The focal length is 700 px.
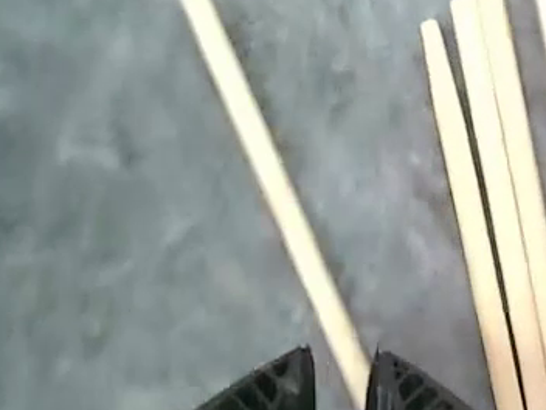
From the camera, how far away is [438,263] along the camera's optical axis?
163 millimetres

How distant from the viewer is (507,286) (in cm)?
15.9

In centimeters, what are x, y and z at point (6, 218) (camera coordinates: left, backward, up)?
(6.0, -16.9, -0.3)

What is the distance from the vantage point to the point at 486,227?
0.159 meters

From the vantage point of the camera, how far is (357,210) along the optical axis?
6.48 inches

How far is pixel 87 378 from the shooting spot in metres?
0.166

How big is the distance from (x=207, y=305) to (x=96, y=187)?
0.121 feet

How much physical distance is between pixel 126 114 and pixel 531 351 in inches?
4.29

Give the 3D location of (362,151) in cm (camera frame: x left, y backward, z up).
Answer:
(-2.1, -16.5, 1.3)

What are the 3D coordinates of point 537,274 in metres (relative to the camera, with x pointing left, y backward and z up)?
(-0.061, -0.158, -0.016)

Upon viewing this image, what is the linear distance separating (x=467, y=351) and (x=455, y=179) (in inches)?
1.60

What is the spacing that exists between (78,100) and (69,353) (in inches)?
2.29

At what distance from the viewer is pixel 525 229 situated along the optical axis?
158mm

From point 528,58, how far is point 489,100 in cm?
1.5

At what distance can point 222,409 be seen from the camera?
112mm

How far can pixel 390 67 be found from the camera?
0.166 m

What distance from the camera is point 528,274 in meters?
0.159

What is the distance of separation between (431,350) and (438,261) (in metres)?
0.021
